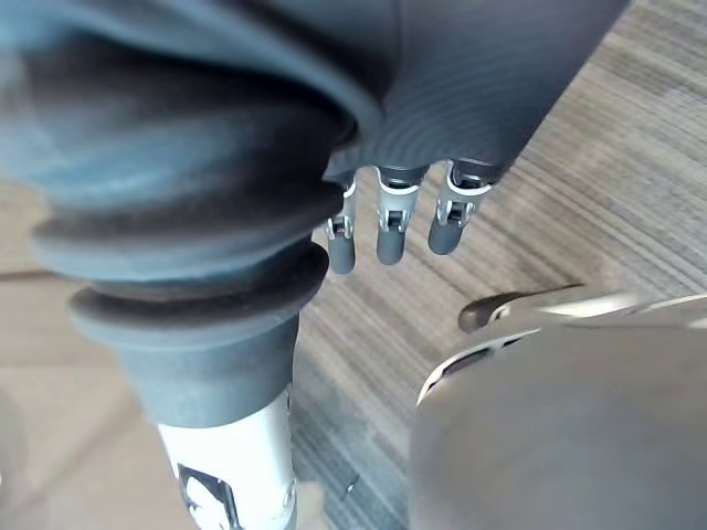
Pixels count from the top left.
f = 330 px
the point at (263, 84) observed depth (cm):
4.2
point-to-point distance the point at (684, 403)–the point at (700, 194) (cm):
52.8
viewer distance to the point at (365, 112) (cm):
6.0
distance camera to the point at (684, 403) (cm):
10.5
